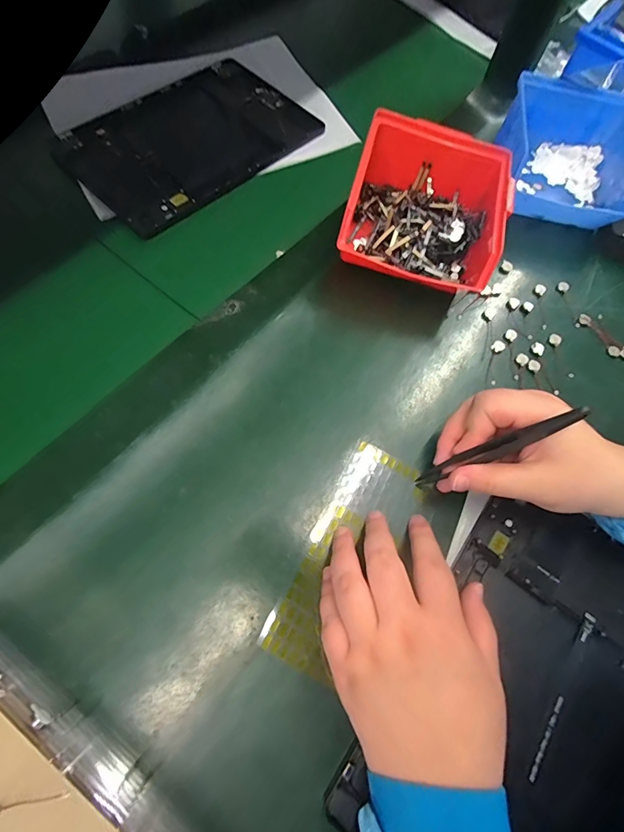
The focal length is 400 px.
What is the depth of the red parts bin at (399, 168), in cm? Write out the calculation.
Edges: (353, 181), (506, 228)
Actual span ≈ 13.6 cm
Span in pixels = √((506 - 353)² + (228 - 181)²) = 160 px
Distance = focal length × actual span / span in pixels = 400 × 13.6 / 160 = 34.0 cm
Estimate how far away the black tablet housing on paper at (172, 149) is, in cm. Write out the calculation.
Edges: (53, 155), (322, 123)
Actual span ≈ 27.3 cm
Span in pixels = √((322 - 53)² + (155 - 123)²) = 271 px
Distance = focal length × actual span / span in pixels = 400 × 27.3 / 271 = 40.3 cm
